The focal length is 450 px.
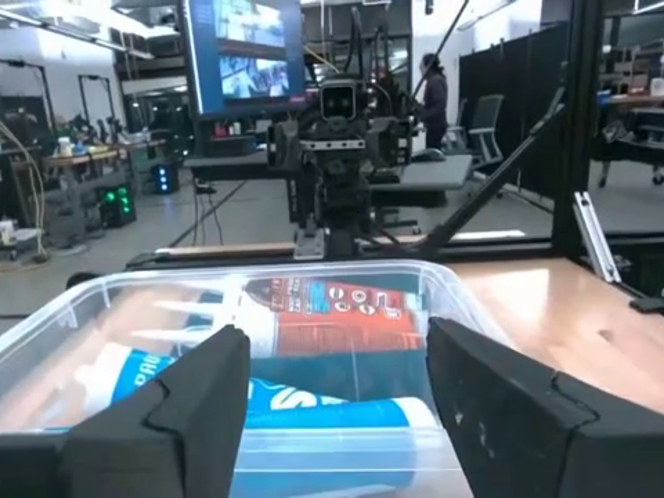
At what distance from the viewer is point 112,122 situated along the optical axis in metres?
5.06

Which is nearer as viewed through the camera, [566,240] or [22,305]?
[566,240]

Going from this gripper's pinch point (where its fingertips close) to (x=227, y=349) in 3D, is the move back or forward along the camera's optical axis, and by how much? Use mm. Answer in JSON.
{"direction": "back", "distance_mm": 25}

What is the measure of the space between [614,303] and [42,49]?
5.99 m

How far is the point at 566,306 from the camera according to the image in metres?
0.58

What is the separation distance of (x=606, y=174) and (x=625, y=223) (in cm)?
180.7

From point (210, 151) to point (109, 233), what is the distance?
357.2 cm

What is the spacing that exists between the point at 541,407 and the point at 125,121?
599.4 centimetres

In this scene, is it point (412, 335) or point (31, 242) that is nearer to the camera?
point (412, 335)

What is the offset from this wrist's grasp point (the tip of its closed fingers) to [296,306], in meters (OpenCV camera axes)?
(-0.025, 0.018, 0.191)

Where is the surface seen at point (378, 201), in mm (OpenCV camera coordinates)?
(112, -119, 1138)

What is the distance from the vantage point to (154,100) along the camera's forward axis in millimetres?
5274

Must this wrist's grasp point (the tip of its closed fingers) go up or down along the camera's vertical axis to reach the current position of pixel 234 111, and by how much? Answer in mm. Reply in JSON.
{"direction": "up", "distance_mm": 432}

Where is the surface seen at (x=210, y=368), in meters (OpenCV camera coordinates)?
(-0.021, 0.021, 0.076)

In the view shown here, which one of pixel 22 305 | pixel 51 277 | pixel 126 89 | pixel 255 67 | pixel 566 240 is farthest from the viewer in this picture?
pixel 126 89

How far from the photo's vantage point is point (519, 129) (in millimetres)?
4548

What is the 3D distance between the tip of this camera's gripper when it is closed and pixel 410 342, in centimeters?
18.6

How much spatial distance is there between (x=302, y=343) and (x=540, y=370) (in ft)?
0.73

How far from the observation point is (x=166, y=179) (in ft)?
18.10

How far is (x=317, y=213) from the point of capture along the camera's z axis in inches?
29.53

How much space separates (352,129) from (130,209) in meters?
4.66

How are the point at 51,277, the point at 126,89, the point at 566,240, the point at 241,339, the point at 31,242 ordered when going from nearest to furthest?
the point at 241,339 < the point at 566,240 < the point at 51,277 < the point at 31,242 < the point at 126,89

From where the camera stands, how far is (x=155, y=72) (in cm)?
524.1

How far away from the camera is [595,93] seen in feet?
2.24

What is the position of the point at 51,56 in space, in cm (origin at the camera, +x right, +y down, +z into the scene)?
(-320.2, -220.8, 483.8)

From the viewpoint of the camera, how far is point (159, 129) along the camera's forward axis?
17.582 ft

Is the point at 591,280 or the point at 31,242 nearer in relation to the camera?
the point at 591,280
